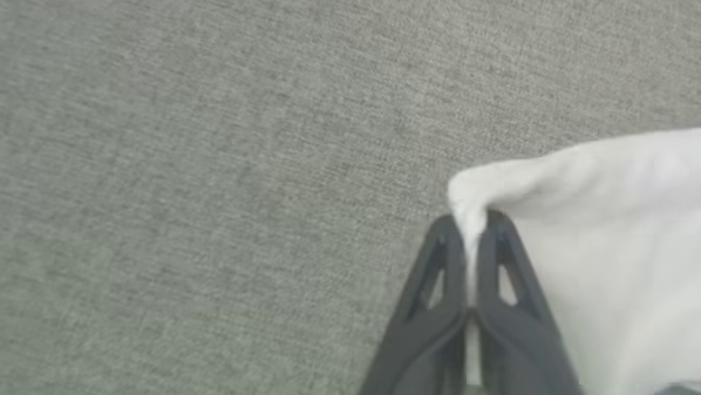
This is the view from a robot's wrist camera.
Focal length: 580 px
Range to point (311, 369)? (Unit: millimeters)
135 mm

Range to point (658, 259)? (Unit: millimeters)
119 mm

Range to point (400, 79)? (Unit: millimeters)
164 mm

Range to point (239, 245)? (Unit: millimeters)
147 mm

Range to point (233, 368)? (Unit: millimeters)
136 mm

